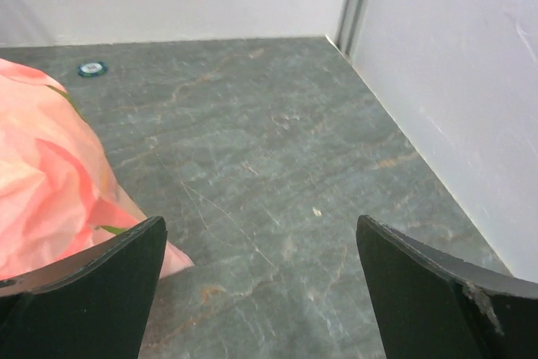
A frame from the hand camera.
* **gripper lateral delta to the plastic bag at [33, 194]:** 10 cm left
